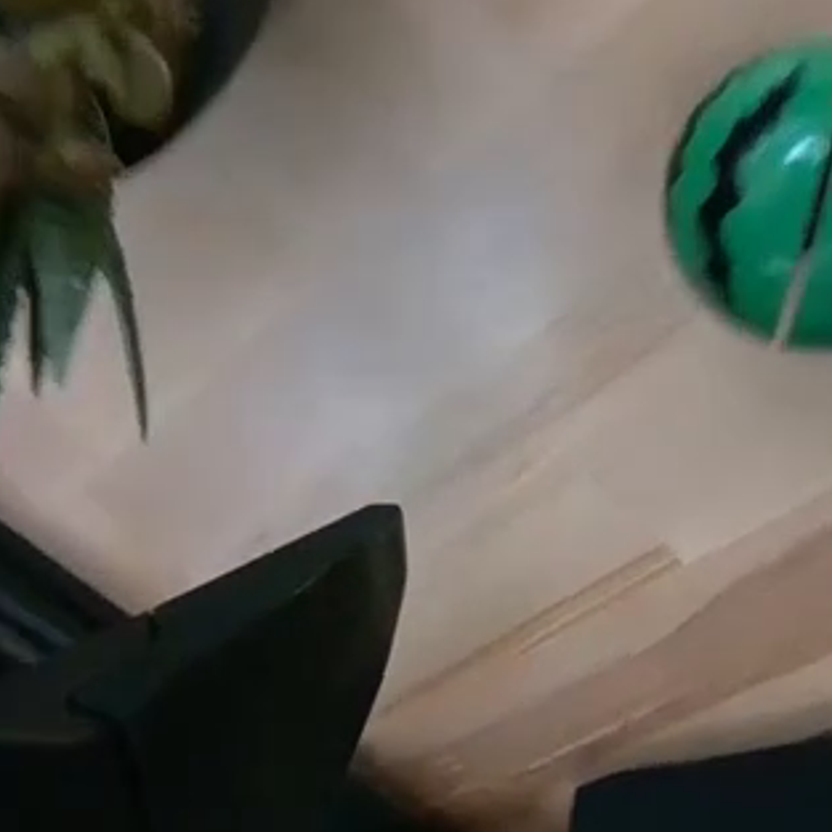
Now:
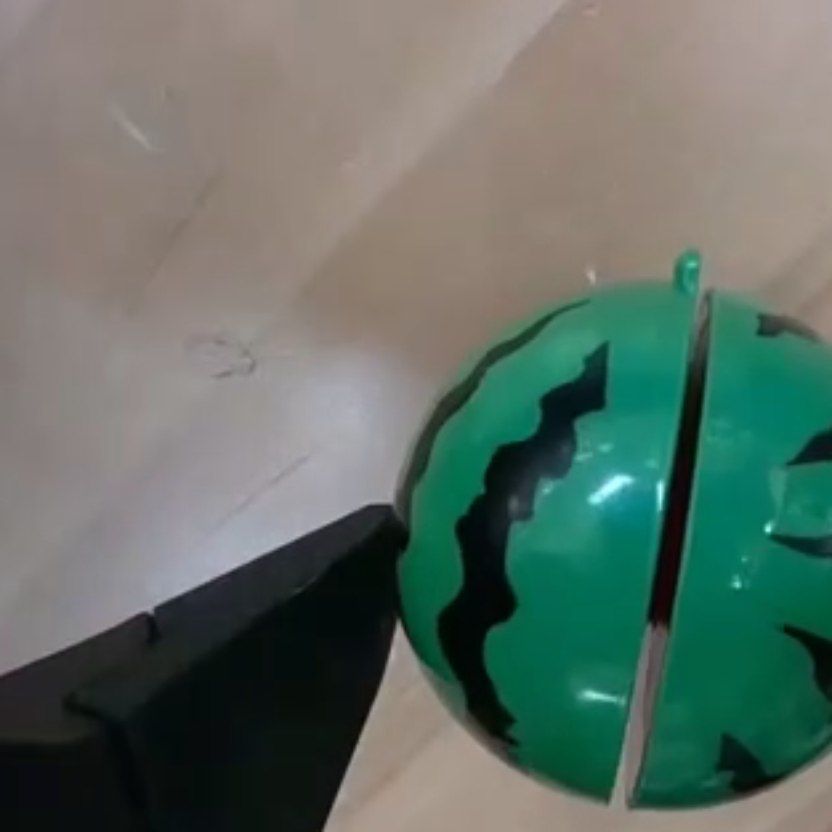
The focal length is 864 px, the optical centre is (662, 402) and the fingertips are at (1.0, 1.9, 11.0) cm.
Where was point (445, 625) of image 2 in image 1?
[702, 211]
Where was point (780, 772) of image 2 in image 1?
out of view
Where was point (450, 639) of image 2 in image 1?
[704, 218]
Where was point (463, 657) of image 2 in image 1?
[710, 229]
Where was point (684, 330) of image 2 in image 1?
out of view
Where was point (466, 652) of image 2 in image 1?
[712, 226]
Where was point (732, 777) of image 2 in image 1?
out of view
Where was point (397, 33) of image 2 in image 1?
out of view
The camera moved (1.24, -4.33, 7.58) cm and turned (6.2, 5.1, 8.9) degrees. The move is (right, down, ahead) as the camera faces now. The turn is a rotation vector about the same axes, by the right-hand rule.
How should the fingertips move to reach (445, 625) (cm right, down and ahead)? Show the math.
Match in image 1: (702, 211)
Lens distortion: small
With the camera's turn undone = (702, 211) rotated by (-6.2, -5.1, -8.9) degrees = (603, 309)
Disparity in y = 309 - 625 = -316 px
Pixels from centre = 309 - 402 = -93 px
Depth = (focal length * move down - pixels from centre * move ahead) / disparity = (864 * (-4.33) - (-93) * 7.58) / (-316) = (-3741.12 - (-704.94)) / (-316) = -3036.18 / (-316) = 9.6 cm
Right of the camera = (x - centre x) * depth / focal length = (445 - 662) * 9.6 / 864 = -2.4 cm
Down from the camera = (y - centre y) * depth / focal length = (625 - 402) * 9.6 / 864 = 2.5 cm
From the fingertips = (right, down, depth) - fingertips = (-2.4, 2.5, 9.6) - (1.0, 1.9, 11.0) = (-3.4, 0.6, -1.4) cm
Between the fingers? maybe
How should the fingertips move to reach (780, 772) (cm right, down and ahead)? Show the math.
Match in image 1: out of view, so can't triangulate
Depth ≈ 9.3 cm
Right of the camera = (x - centre x) * depth / focal length = (780 - 662) * 9.3 / 864 = 1.3 cm
Down from the camera = (y - centre y) * depth / focal length = (772 - 402) * 9.3 / 864 = 4.0 cm
From the fingertips = (right, down, depth) - fingertips = (1.3, 4.0, 9.3) - (1.0, 1.9, 11.0) = (0.3, 2.1, -1.7) cm
Between the fingers? maybe
